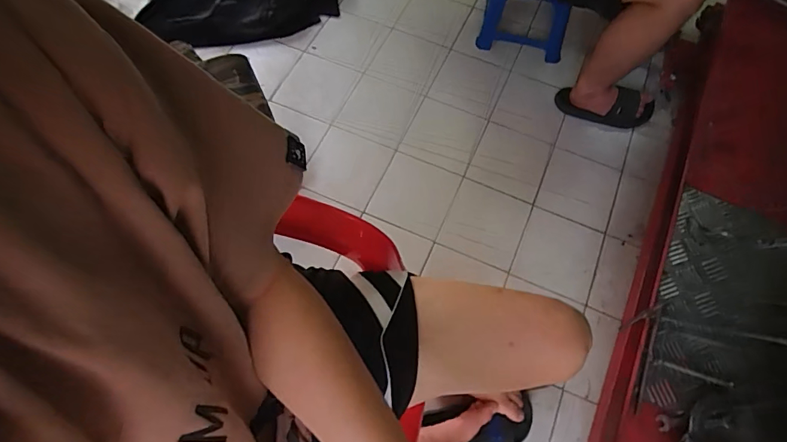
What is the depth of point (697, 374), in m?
0.70
